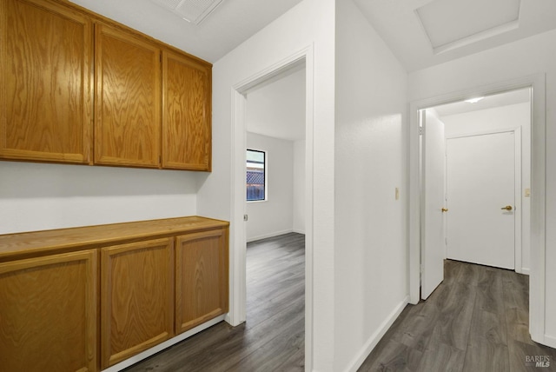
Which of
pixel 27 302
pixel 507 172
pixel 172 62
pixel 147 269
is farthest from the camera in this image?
pixel 507 172

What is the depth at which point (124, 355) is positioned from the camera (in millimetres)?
1491

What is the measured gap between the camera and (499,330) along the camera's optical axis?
195 cm

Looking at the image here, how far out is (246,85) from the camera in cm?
190

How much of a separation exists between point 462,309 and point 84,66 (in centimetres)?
384

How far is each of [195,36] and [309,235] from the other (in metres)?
1.79

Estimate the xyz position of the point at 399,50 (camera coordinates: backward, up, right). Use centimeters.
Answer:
(-208, 123, 111)

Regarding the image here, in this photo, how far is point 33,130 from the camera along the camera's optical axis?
1.38m

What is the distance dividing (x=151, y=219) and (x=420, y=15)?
2.79 m

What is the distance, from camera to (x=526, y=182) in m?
3.22

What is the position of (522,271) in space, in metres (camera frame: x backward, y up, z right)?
(-3.22, -1.21, 3.46)

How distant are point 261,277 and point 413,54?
120 inches

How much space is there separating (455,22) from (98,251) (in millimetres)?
3003

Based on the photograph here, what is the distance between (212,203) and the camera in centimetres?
225

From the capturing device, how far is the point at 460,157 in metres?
3.80

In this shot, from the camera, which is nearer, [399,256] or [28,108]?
[28,108]

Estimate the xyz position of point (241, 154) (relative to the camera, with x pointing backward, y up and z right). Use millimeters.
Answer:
(-2037, 283, -322)

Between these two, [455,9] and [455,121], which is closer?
[455,9]

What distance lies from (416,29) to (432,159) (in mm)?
1476

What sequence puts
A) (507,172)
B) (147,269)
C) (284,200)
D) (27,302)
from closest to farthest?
1. (27,302)
2. (147,269)
3. (507,172)
4. (284,200)

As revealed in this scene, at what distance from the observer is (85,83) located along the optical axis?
5.08 ft

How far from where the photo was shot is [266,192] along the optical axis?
18.4 feet

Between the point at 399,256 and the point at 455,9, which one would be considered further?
the point at 399,256
